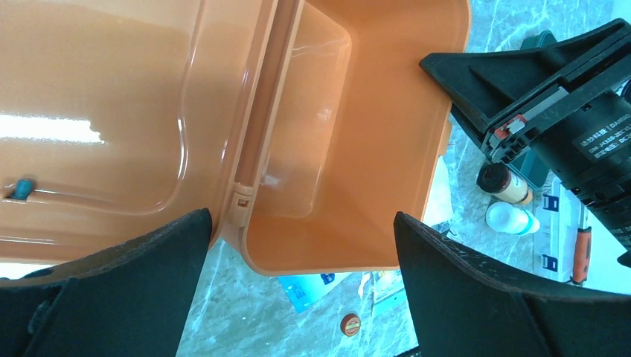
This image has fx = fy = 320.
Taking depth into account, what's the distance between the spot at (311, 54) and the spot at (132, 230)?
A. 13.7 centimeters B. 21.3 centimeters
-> B
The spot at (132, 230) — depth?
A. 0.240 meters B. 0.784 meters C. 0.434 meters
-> A
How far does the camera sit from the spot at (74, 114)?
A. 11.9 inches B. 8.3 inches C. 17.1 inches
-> B
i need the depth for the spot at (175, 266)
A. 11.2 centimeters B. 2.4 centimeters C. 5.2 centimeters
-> A
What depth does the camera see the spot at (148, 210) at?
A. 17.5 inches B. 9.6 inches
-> B
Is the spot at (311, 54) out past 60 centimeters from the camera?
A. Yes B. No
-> B
